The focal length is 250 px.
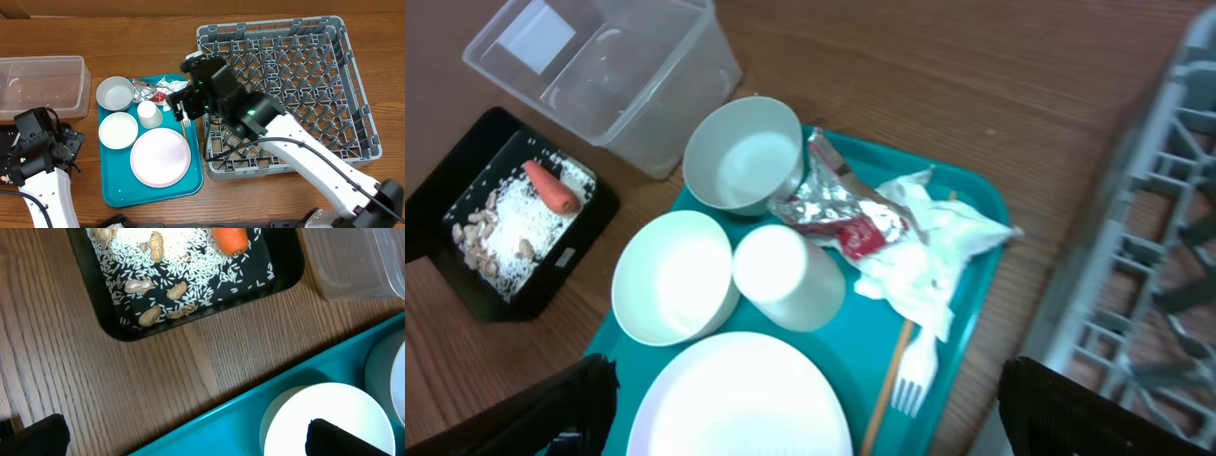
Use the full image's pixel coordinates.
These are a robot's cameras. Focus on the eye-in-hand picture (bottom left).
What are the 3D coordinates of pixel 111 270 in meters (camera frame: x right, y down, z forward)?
(-0.089, -0.069, 0.239)

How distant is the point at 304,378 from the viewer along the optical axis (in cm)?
26.8

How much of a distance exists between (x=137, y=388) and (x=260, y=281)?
0.166 meters

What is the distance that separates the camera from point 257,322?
26.5 centimetres

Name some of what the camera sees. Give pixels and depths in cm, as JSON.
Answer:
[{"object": "black tray", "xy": [114, 326], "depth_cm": 22.9}]

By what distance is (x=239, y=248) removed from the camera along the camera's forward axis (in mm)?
229

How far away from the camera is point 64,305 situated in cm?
23.7

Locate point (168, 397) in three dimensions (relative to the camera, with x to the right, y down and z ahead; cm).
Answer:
(-3.4, 5.7, 25.4)

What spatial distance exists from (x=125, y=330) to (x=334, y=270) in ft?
0.673

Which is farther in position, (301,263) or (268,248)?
(268,248)

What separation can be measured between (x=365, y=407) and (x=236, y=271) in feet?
0.566

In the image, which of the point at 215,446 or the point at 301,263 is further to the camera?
the point at 215,446

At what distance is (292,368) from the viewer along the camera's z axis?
257 mm

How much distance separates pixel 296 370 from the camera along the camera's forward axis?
10.12 inches

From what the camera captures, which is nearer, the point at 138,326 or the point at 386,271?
the point at 386,271

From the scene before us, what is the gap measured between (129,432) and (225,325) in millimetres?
144

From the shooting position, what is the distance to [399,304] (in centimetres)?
28.7

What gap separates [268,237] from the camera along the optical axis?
256 mm
